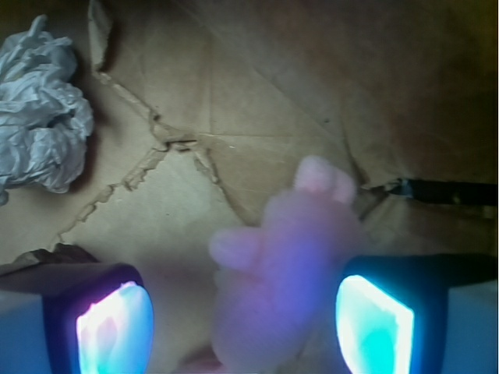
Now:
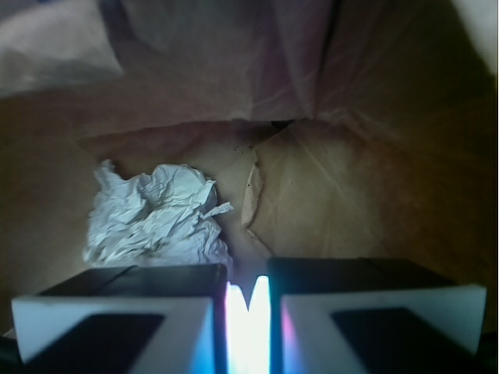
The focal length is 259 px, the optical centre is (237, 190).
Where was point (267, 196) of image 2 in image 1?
[129, 45]
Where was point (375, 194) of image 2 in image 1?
[253, 28]
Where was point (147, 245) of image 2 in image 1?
out of view
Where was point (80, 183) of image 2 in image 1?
out of view
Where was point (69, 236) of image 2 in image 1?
out of view
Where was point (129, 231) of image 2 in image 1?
out of view
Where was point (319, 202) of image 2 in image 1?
[193, 48]
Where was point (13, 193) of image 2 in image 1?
out of view
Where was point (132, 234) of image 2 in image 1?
out of view
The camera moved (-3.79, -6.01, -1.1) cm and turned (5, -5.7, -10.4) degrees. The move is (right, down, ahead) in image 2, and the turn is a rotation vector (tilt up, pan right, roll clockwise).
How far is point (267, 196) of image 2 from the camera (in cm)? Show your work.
In image 1: (129, 45)
Lens distortion: too large to triangulate
Depth by eye: about 12.3 cm
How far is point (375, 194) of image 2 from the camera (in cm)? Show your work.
In image 1: (253, 28)
Lens distortion: too large to triangulate
Depth by eye: about 12.5 cm
